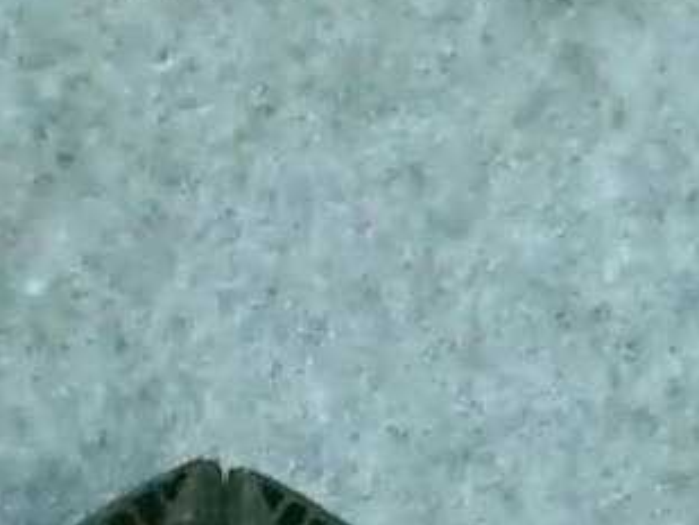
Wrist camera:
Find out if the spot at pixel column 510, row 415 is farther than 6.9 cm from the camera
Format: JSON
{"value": true}
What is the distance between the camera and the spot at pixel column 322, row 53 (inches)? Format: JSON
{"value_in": 5.8}
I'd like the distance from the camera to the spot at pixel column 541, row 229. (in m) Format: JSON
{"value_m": 0.145}
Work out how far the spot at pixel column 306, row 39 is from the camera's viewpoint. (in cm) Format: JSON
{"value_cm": 14.8}
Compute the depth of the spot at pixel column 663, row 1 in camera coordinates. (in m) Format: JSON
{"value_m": 0.152}
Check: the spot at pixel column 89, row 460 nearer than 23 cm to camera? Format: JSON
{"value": true}
